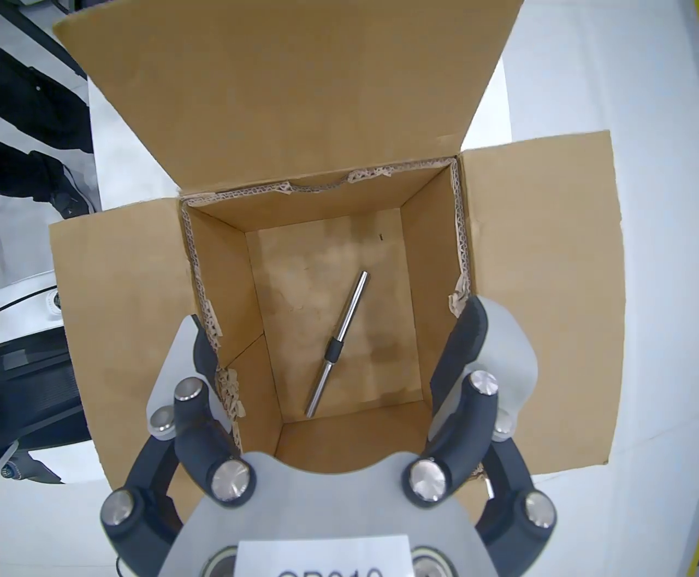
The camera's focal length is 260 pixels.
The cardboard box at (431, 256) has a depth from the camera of twenty-eight centimetres.
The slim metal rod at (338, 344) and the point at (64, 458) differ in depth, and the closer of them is the slim metal rod at (338, 344).
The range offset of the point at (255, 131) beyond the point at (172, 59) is five centimetres.
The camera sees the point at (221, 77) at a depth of thirteen centimetres.
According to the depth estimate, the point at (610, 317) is twenty-one centimetres from the camera.
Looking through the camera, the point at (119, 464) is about twenty-two centimetres away.
